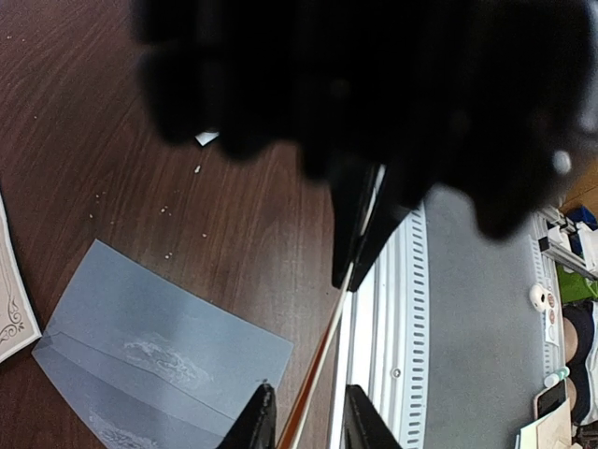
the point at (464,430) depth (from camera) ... 332 millimetres
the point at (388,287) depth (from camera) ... 364 millimetres
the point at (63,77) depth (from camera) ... 288 millimetres
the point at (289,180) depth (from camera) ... 365 millimetres
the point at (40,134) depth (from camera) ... 256 millimetres
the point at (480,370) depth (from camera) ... 378 millimetres
